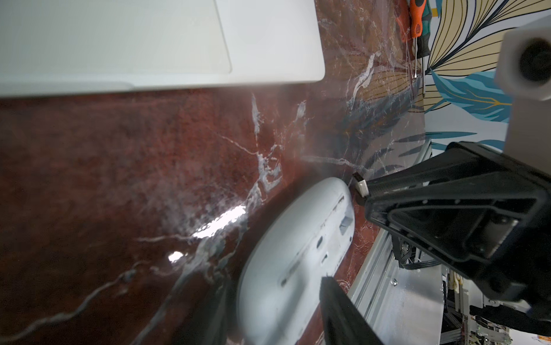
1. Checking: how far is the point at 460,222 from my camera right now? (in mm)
Roughly 127 mm from the viewpoint.
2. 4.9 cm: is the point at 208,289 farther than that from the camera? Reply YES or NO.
YES
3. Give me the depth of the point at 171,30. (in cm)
I'd say 7.3 cm.
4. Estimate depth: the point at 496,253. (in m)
About 0.118 m from the camera.
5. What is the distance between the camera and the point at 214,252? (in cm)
I'd say 9.4 cm.
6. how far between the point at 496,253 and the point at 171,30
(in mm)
approx 200 mm
